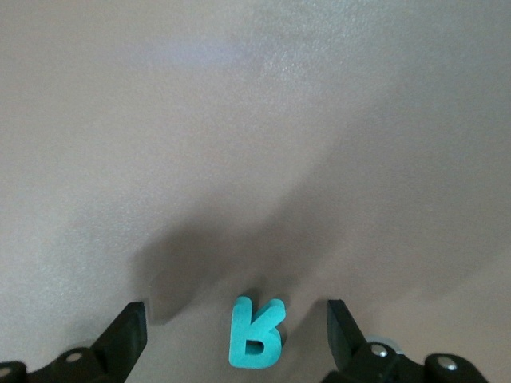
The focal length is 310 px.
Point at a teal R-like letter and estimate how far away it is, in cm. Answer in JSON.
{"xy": [256, 345], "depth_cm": 15.4}
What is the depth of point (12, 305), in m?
0.154
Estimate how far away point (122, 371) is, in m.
0.123
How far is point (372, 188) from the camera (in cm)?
14.5
